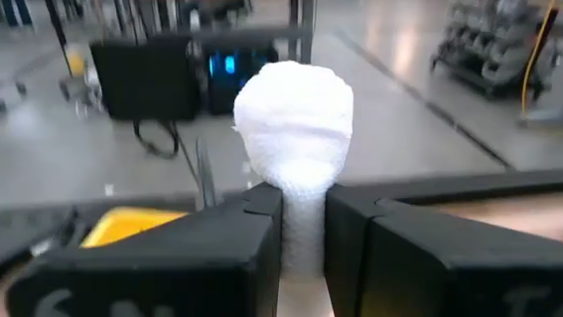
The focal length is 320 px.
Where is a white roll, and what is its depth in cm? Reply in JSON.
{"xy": [293, 108], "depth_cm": 9.9}
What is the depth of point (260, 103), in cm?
10.2
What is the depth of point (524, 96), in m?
2.440
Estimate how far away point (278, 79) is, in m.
0.103
